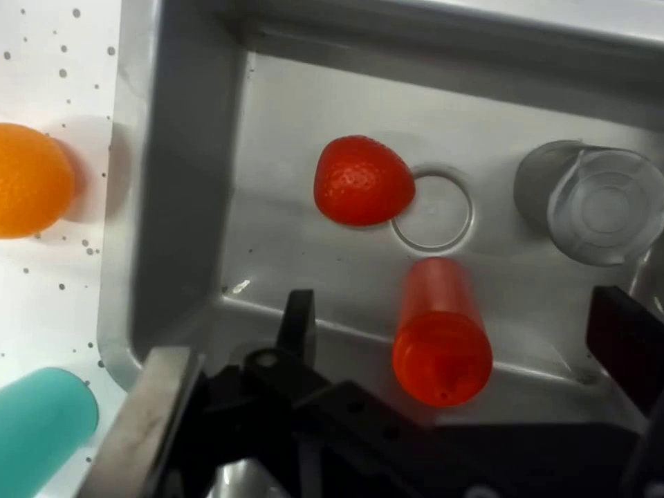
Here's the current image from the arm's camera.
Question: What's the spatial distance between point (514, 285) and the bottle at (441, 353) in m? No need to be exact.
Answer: approx. 0.11 m

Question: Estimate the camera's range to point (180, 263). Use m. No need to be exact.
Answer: approx. 0.24 m

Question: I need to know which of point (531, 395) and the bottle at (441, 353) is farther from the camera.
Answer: point (531, 395)

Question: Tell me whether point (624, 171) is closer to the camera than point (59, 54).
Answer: yes

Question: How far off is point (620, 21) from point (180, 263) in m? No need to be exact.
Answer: approx. 0.20 m

